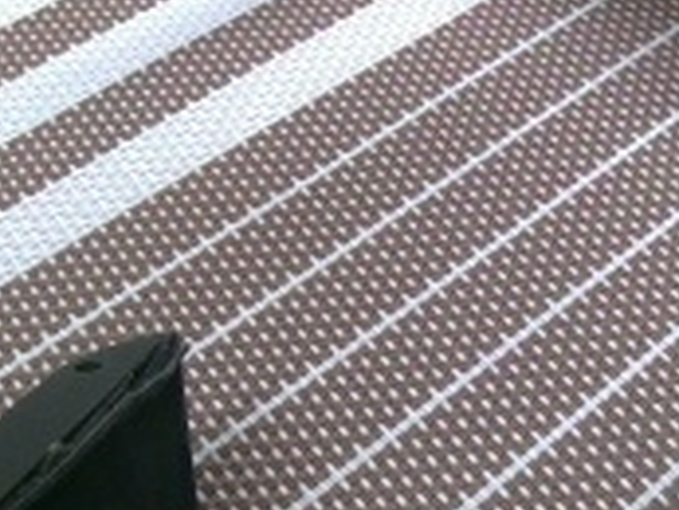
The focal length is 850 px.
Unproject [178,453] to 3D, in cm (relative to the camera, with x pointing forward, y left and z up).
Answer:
(8.7, 1.6, -2.0)

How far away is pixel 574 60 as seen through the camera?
13.3 centimetres

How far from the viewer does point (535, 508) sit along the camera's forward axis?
9.6cm

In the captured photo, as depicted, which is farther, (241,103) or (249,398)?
(241,103)

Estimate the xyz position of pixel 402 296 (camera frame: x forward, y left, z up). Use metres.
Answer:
(0.114, -0.009, -0.006)

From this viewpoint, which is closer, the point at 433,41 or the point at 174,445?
the point at 174,445

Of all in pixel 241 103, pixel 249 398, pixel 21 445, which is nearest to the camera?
pixel 21 445

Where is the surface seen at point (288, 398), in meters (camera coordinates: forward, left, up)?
(0.109, 0.006, -0.018)

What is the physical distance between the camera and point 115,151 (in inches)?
5.29

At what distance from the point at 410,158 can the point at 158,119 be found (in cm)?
3.9

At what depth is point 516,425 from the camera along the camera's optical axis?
102 millimetres

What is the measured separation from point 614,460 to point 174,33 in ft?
0.320

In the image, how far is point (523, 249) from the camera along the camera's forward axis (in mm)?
116

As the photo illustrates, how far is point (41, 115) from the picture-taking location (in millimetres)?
140

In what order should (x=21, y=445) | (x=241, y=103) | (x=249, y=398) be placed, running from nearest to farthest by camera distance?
1. (x=21, y=445)
2. (x=249, y=398)
3. (x=241, y=103)

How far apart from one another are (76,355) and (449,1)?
8.1cm

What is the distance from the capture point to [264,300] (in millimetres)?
117

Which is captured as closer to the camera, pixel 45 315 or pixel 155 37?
pixel 45 315

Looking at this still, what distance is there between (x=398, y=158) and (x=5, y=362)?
60 mm

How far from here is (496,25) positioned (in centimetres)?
14.0

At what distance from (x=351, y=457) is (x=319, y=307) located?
0.022m

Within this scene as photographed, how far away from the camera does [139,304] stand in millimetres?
119
